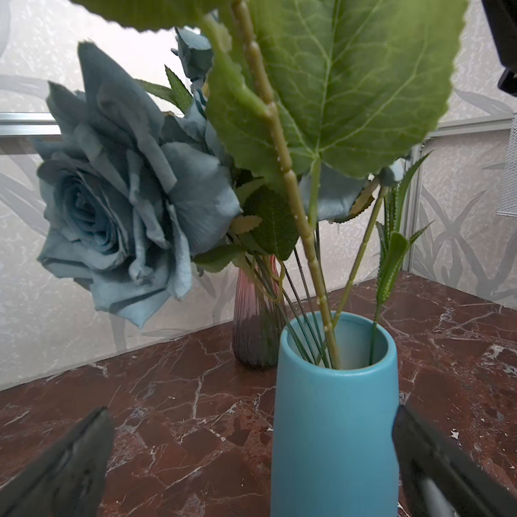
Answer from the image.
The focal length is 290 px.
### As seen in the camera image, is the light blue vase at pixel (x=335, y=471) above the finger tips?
no

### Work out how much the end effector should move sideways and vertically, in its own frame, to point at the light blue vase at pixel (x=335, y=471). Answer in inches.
2 in to the right, 3 in down

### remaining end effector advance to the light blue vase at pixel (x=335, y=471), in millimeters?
approx. 29 mm

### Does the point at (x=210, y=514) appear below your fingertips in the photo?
yes

